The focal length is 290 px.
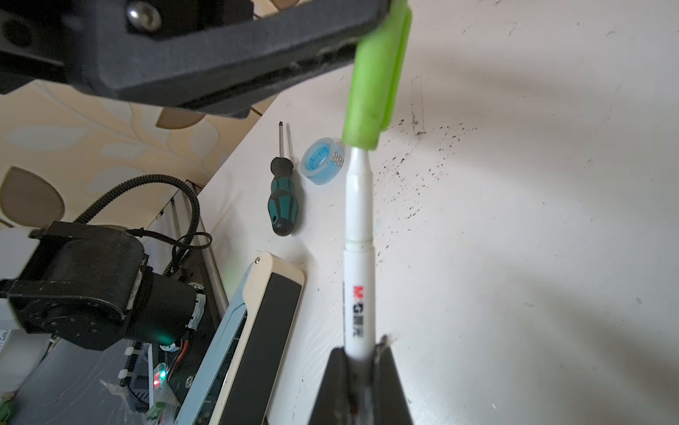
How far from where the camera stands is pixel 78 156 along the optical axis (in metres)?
0.50

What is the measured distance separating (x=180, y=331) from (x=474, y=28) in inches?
17.29

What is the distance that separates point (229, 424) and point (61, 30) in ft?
0.77

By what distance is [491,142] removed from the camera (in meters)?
0.23

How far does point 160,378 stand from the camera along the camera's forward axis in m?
0.32

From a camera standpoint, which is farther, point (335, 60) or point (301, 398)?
point (301, 398)

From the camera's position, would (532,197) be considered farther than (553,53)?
No

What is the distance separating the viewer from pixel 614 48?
0.20 m

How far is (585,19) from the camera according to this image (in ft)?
0.73

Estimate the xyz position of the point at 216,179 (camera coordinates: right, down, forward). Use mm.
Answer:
(-212, -55, 521)

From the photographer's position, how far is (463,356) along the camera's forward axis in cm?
17.8

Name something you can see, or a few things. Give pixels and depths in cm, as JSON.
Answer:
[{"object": "blue tape roll", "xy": [322, 160], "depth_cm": 35.2}, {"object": "white pen", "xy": [360, 260], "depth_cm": 8.4}, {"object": "pale blue stapler", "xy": [243, 350], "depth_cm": 23.5}, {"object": "green-handled screwdriver", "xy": [283, 196], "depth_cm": 32.3}, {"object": "green pen cap", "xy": [376, 79], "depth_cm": 7.8}]

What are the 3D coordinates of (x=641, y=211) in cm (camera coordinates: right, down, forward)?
(17.0, -0.1, 15.2)

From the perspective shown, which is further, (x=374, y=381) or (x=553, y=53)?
(x=553, y=53)

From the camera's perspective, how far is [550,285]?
6.47 inches

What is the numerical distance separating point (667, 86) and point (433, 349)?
0.714ft

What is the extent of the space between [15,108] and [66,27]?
21.04 inches

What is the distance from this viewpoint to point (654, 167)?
6.13 inches
